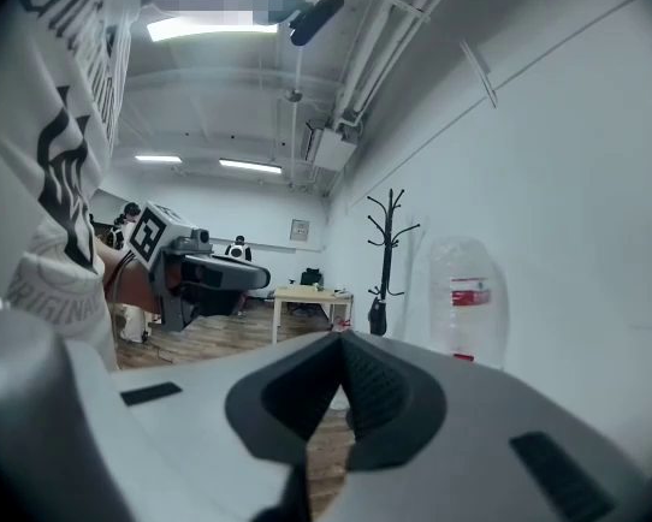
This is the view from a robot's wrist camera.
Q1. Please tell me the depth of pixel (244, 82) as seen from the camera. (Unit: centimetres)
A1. 167.0 centimetres

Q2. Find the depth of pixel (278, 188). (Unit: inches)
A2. 178.1 inches

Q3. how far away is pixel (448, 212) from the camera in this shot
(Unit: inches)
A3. 36.1 inches

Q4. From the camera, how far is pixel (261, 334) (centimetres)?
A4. 268.7 centimetres

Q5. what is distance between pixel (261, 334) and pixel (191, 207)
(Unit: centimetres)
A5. 379.2 centimetres

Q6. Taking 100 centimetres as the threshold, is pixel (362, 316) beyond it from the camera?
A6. yep

